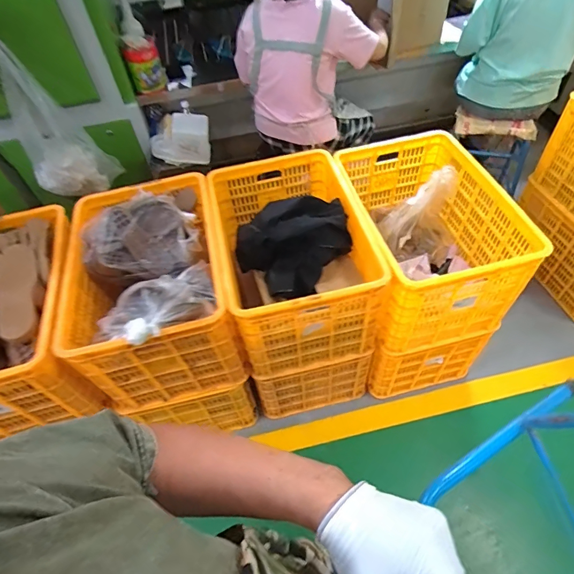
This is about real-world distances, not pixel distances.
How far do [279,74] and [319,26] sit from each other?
219mm

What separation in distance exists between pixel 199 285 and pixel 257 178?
493mm

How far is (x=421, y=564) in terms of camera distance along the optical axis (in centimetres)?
28.0

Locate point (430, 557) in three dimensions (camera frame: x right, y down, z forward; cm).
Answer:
(10.3, 19.3, 28.1)

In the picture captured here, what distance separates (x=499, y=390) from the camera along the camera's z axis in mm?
1470

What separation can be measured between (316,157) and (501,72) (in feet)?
3.150

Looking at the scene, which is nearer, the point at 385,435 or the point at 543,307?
the point at 385,435

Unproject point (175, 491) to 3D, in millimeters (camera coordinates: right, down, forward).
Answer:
(-103, 189, 362)

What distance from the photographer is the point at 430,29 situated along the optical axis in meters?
1.835

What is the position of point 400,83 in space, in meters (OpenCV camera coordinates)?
(0.587, -1.048, 2.029)

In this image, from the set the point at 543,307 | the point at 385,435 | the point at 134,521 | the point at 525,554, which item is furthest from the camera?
the point at 543,307

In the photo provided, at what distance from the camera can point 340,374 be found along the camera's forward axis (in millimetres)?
1376

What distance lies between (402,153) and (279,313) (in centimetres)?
82.0

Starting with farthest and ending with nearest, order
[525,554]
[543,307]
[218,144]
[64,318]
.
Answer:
[218,144]
[543,307]
[525,554]
[64,318]

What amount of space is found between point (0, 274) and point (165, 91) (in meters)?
1.136

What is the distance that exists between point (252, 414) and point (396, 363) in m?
0.569

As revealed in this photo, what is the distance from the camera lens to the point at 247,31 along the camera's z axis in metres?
1.476

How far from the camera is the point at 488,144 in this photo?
2.117 metres

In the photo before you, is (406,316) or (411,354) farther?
(411,354)

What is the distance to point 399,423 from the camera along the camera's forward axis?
4.977 ft

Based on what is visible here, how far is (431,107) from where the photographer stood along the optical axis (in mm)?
2294

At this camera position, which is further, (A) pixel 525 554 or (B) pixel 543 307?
(B) pixel 543 307

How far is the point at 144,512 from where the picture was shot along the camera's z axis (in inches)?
9.92
